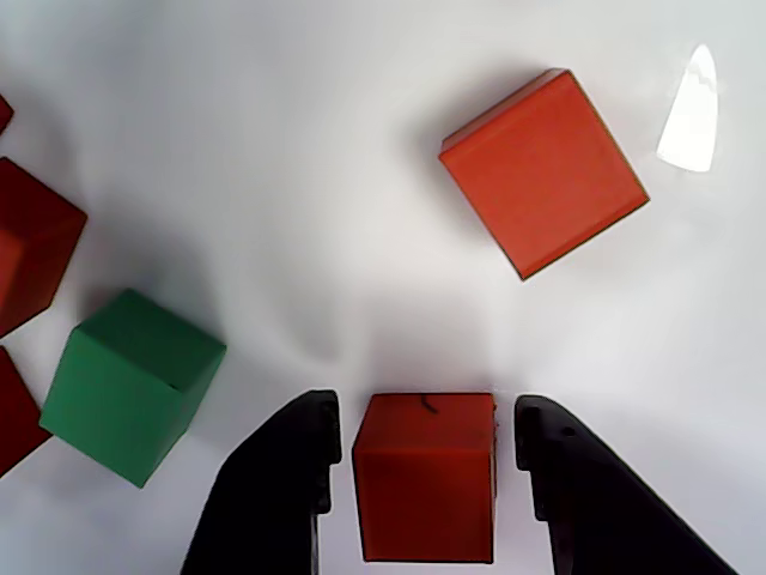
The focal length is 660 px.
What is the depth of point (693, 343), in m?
0.107
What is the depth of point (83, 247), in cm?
10.8
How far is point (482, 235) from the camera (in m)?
0.104
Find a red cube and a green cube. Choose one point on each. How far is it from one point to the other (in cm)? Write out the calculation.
Red cube: at (424, 448), depth: about 9.5 cm
Green cube: at (137, 370), depth: about 9.2 cm
Offset in the image plane: about 4.6 cm
Depth offset = 9.5 - 9.2 = 0.3 cm
Total distance = sqrt(offset in the image plane^2 + depth offset^2) = sqrt(4.6^2 + 0.3^2) = 4.6 cm
